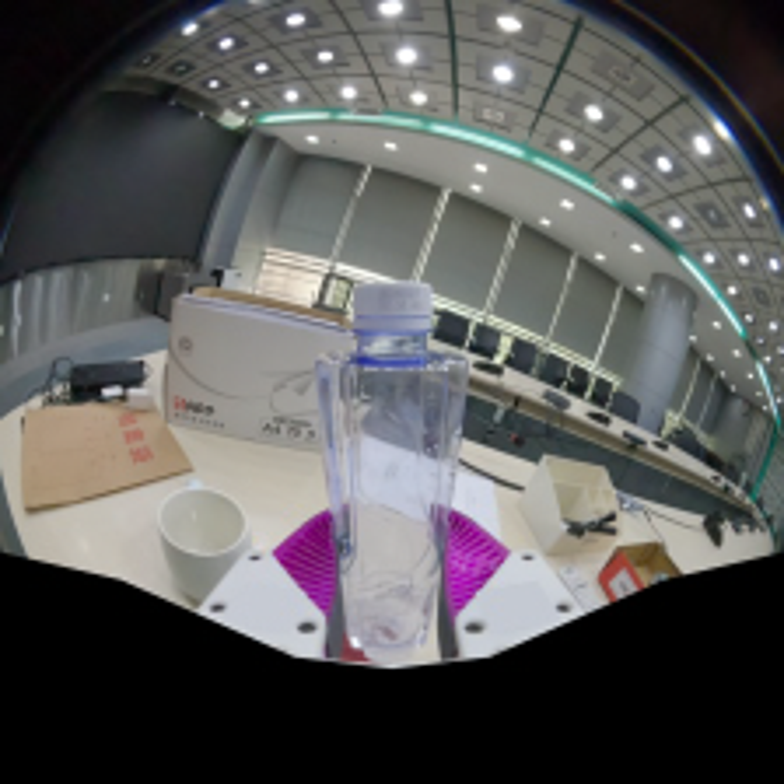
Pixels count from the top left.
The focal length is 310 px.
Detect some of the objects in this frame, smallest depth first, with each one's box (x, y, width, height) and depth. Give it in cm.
1. white cup: [158, 483, 94, 119], 24.1 cm
2. white cardboard box: [164, 294, 190, 154], 43.3 cm
3. white open box: [522, 455, 101, 101], 52.4 cm
4. black electronic device: [472, 360, 32, 18], 206.7 cm
5. black chair: [609, 392, 31, 32], 282.4 cm
6. black chair: [434, 312, 35, 34], 474.9 cm
7. black chair: [539, 354, 28, 34], 484.8 cm
8. black chair: [469, 326, 31, 34], 501.6 cm
9. black chair: [504, 340, 32, 34], 505.0 cm
10. black chair: [567, 364, 21, 35], 522.3 cm
11. black chair: [592, 378, 20, 32], 537.0 cm

